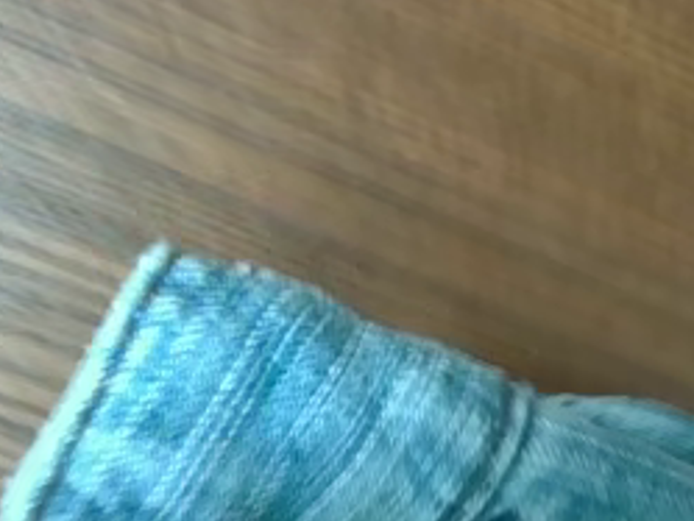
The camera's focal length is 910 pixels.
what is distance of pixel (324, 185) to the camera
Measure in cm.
About 12.8 cm.

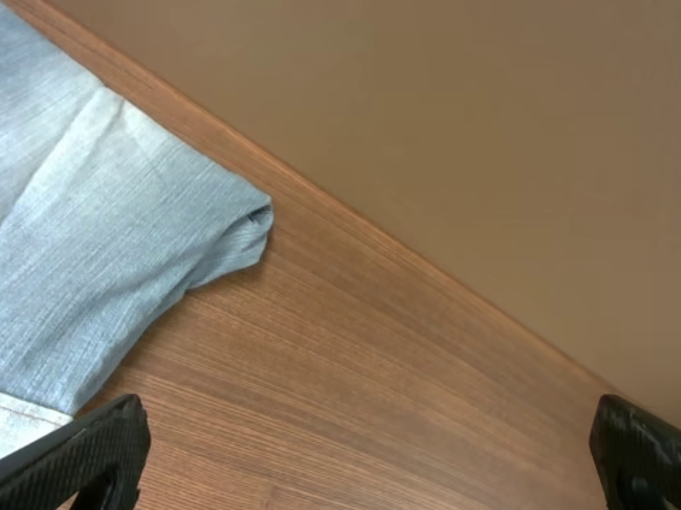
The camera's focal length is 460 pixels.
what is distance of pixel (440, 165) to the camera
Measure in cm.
About 41.3 cm.

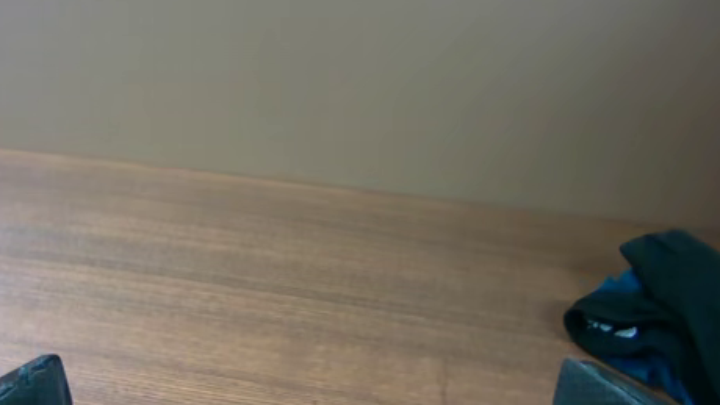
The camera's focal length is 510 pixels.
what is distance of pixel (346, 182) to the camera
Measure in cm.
About 61.8 cm.

